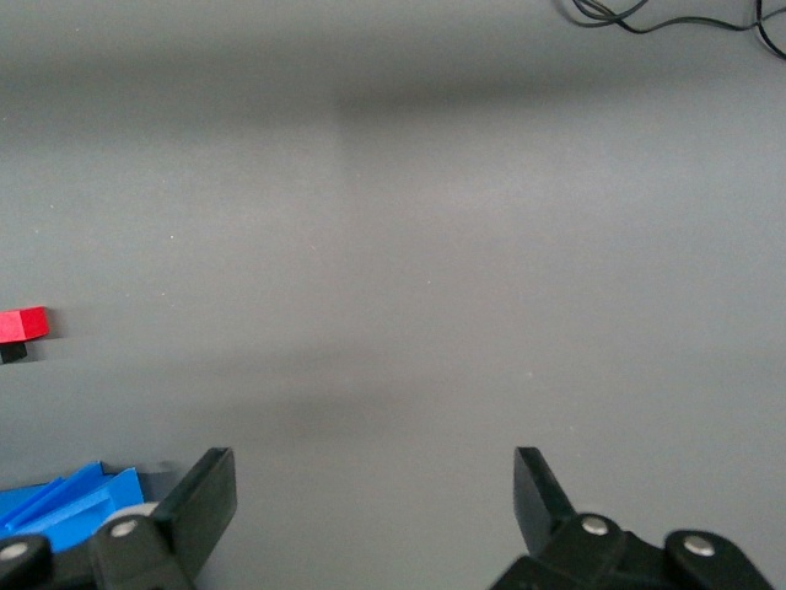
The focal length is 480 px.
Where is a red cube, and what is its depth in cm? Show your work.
Position in the image: (22, 325)
Opposite edges: (21, 308), (26, 342)
Size in the image = sqrt((26 - 21)^2 + (342 - 308)^2) = 34 px
Real size: about 4.1 cm
Distance = focal length * real size / size in the image = 480 * 4.1 / 34 = 57.9 cm
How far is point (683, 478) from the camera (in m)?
0.583
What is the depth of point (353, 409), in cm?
58.7
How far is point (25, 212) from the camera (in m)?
0.565
